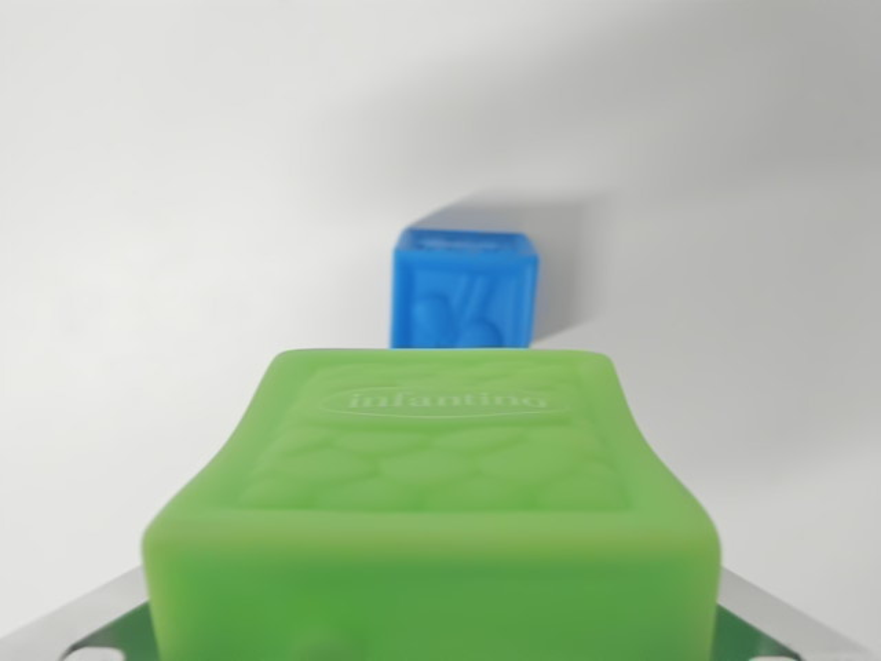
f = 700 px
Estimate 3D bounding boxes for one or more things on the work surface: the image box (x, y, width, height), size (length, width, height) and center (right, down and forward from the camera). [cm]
1. blue block: [391, 229, 147, 119], [5.1, 3.9, 5.1], [0.9, -1.9, 27.9] cm

